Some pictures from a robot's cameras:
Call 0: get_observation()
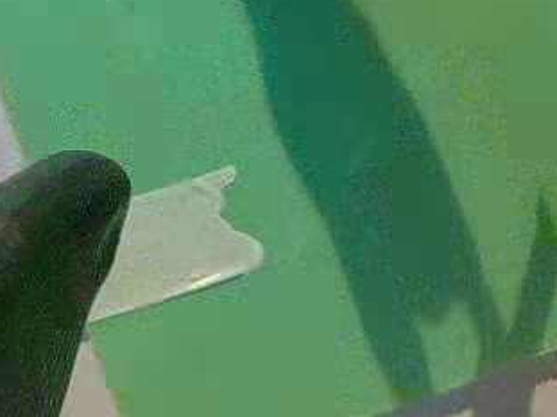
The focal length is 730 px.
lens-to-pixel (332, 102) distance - 264mm.
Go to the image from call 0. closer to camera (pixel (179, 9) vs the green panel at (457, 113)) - Pixel (179, 9).
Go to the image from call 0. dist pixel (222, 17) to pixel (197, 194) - 65mm.
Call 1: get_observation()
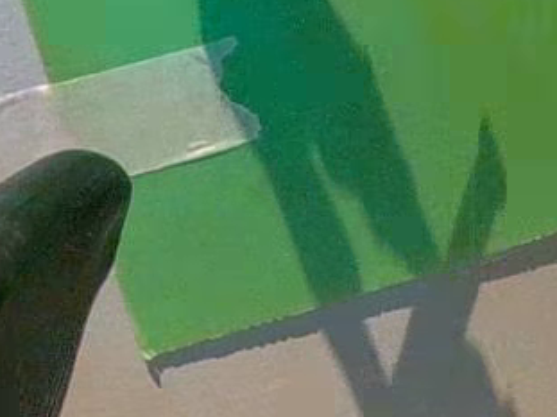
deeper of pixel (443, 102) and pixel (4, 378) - Pixel (443, 102).
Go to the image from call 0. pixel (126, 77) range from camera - 244mm.
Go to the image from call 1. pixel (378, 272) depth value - 310mm.
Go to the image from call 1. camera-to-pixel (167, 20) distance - 236mm.
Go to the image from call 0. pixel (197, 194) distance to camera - 267mm.
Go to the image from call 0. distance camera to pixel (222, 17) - 242mm.
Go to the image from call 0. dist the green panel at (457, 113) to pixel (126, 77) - 125mm.
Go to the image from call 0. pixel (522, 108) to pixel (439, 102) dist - 37mm.
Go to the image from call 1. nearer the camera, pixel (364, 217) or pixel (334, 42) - Pixel (334, 42).
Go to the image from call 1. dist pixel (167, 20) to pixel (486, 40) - 117mm.
